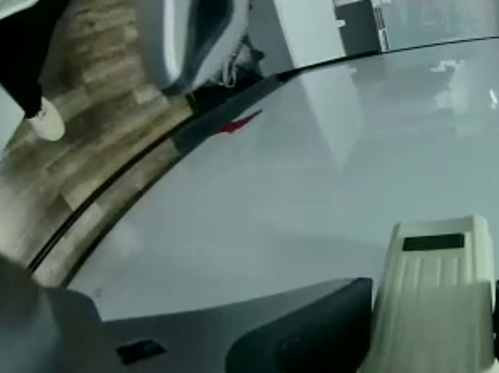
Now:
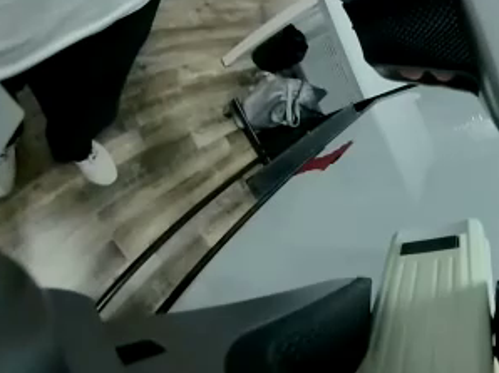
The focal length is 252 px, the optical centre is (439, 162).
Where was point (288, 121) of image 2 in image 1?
[224, 82]
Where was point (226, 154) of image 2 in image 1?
[164, 111]
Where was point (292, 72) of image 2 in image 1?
hidden
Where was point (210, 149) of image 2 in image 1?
[149, 106]
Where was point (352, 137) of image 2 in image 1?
[264, 108]
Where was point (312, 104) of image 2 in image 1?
[249, 66]
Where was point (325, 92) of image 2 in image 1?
[263, 55]
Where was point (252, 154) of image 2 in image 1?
[187, 112]
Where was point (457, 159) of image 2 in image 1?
[312, 135]
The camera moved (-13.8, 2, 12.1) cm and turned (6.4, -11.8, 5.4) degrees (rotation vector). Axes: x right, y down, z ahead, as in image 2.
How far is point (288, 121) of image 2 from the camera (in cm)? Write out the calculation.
Match in image 1: (224, 82)
Lens distortion: too large to triangulate
Depth ≈ 122.7 cm
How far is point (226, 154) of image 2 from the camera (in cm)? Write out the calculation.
Match in image 1: (164, 111)
Lens distortion: too large to triangulate
Depth ≈ 110.4 cm
